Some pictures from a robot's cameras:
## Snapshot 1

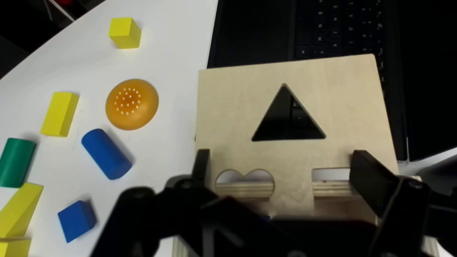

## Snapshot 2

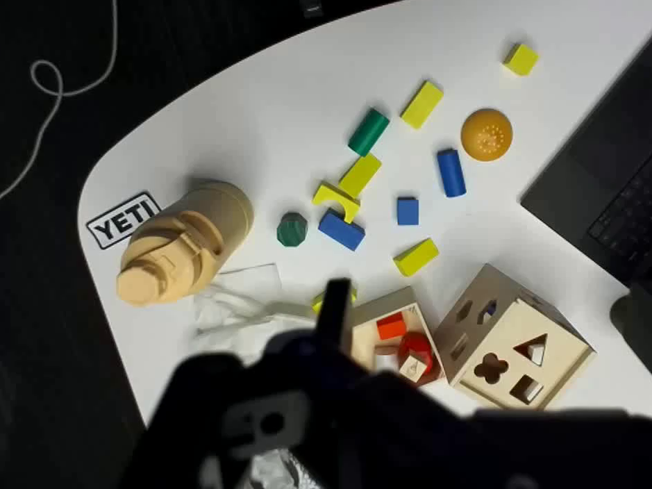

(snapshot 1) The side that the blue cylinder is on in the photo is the left.
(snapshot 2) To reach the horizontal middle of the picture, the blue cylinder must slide left.
